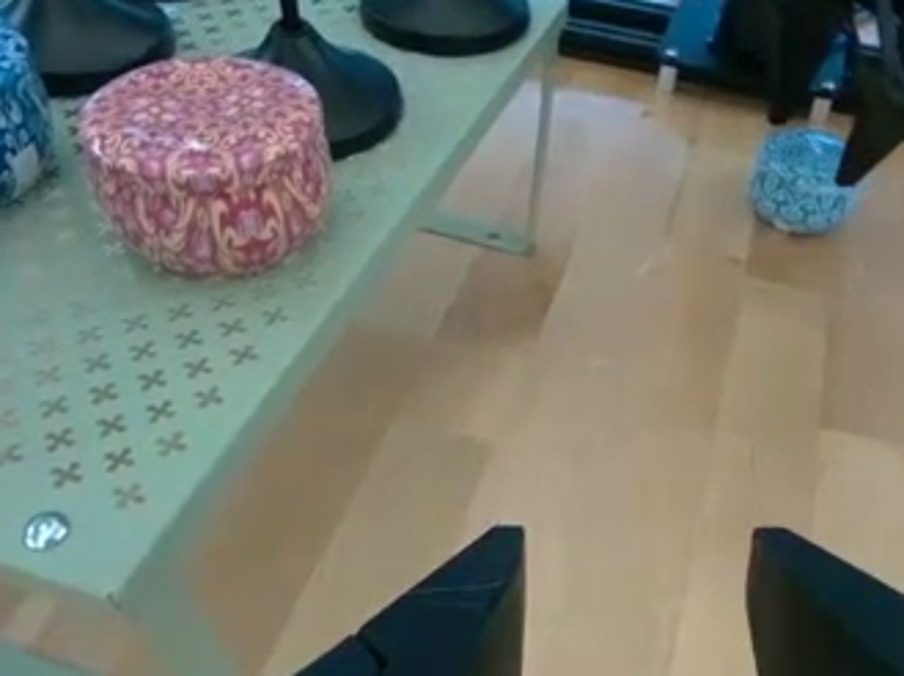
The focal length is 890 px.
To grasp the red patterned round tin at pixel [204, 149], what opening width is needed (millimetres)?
~59mm

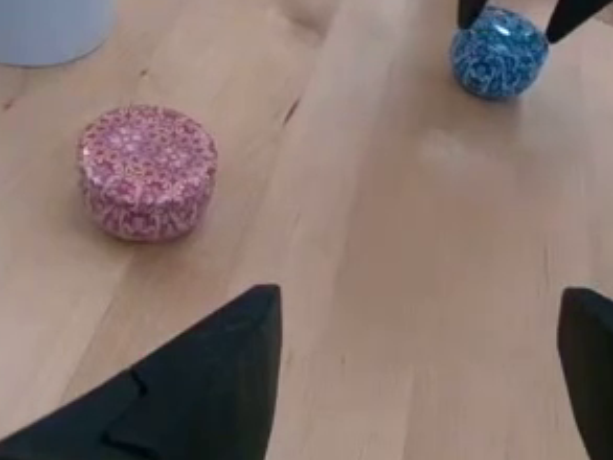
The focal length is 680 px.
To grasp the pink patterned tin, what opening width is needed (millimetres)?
~56mm

